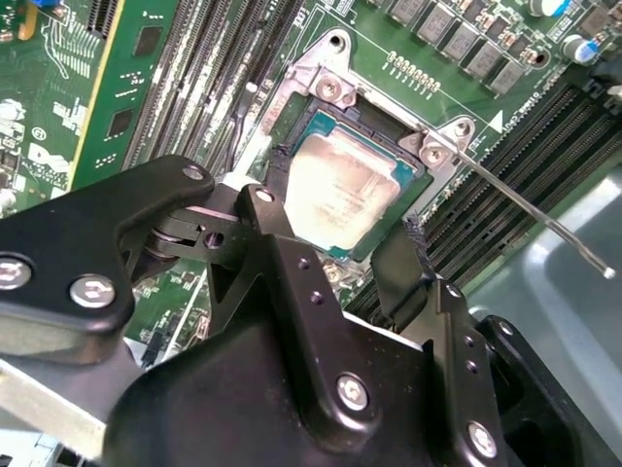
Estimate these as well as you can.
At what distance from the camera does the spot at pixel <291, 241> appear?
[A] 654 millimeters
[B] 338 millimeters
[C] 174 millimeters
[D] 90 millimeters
D
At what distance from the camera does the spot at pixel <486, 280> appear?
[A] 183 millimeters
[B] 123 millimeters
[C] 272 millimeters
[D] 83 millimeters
A
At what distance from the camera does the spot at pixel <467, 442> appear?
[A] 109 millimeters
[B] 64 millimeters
B
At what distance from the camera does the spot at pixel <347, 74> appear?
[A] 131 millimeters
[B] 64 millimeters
A
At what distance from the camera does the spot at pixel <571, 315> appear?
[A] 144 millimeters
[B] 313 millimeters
A
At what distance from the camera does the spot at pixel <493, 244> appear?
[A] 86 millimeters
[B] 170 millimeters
B
